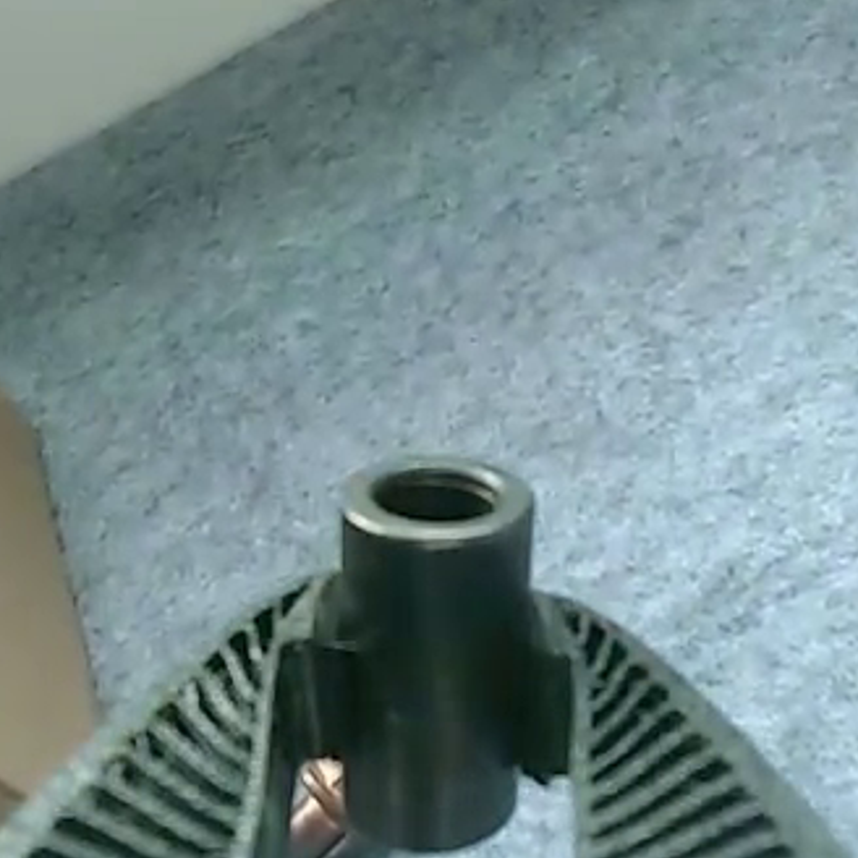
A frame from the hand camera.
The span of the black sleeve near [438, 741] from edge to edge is 23 mm.
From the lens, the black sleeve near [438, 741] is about 107 mm away.
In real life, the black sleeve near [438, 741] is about 37 mm long.
